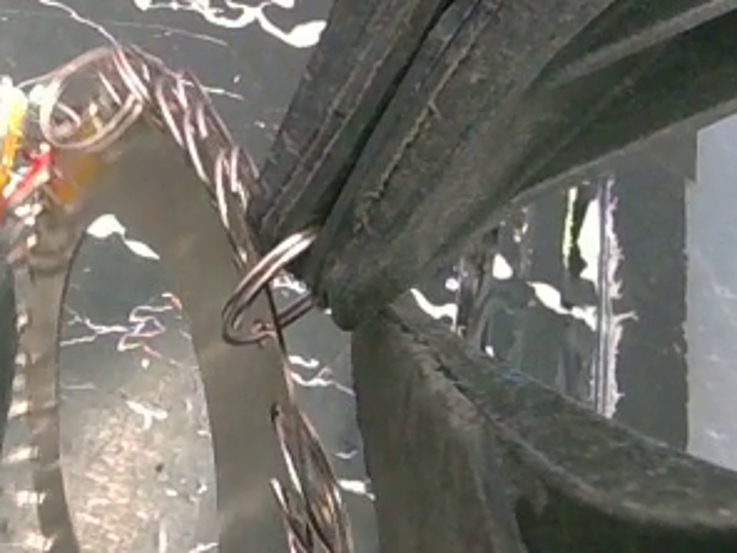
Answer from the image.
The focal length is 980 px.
<question>How far into the scene is point (130, 464), counting from the camera, in centimeters? Round it. Digits only.</question>
<answer>37</answer>
<question>For this image, determine the depth of point (499, 173). In centimeters, please. Round it. Digits only.</question>
<answer>12</answer>
<question>Of point (178, 392) and point (534, 312), which one is farther from the camera?</question>
<answer>point (534, 312)</answer>
